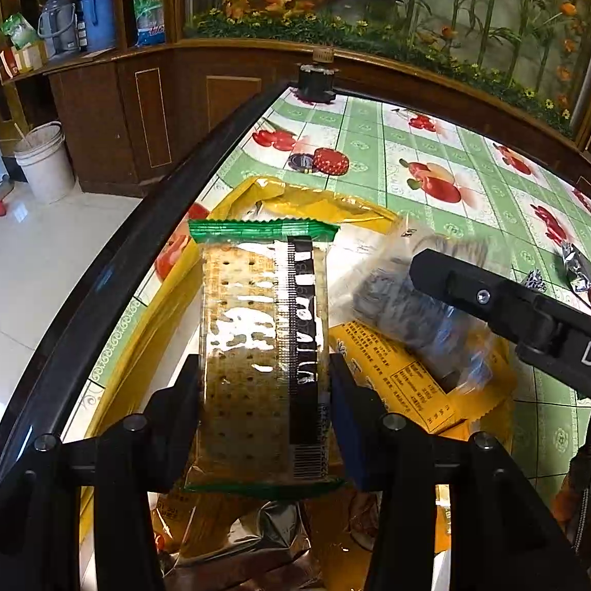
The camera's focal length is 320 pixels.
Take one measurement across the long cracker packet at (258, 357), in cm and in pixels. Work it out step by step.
True size ≈ 4.2 cm
Edge pixels: (200, 357), (327, 359)
Size in pixels = √((327 - 200)² + (359 - 357)²) = 127 px
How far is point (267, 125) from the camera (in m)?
0.357
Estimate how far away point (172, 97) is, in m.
1.152
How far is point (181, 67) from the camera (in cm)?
104.1
